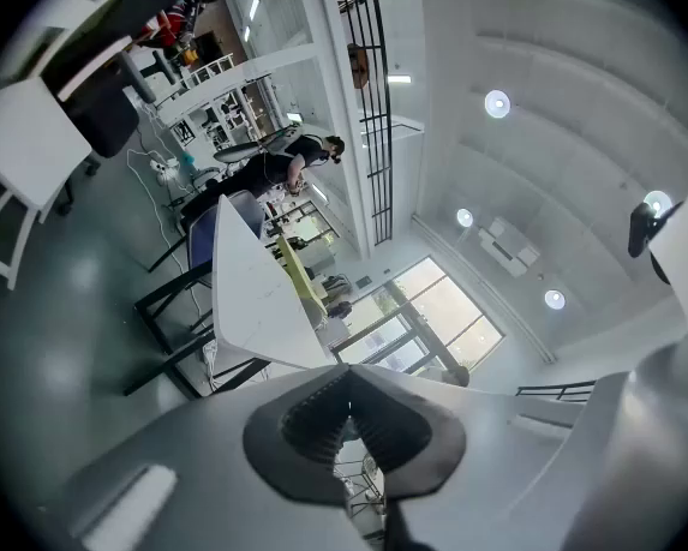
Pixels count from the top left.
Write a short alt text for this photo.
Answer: A tilted fisheye view from a robot's gripper of a bright, high-ceilinged workspace with a person standing near a white table.
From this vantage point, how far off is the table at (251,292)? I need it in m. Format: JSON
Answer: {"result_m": 0.49}
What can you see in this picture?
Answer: I see a bright indoor workspace turned on its side, with white tables, chairs, a person in dark clothes, large windows, a black railing and round ceiling lights, and my dark gripper fingers at the bottom.
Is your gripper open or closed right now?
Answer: Nearly closed, with the fingertips together
